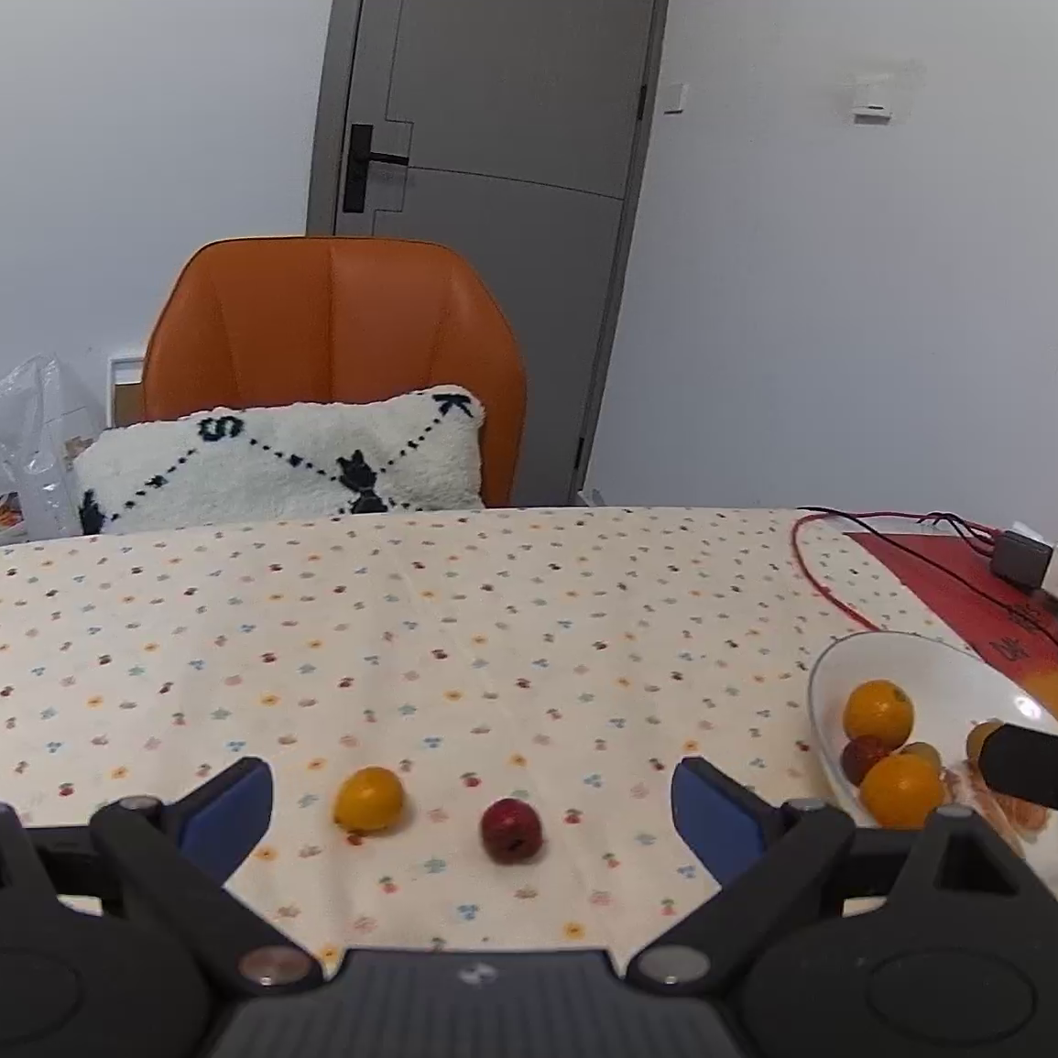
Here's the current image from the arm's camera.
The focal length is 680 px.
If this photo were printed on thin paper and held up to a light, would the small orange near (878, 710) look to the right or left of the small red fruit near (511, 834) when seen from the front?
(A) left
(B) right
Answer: (B) right
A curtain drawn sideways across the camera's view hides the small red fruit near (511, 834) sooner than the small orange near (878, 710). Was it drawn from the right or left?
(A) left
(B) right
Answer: (A) left
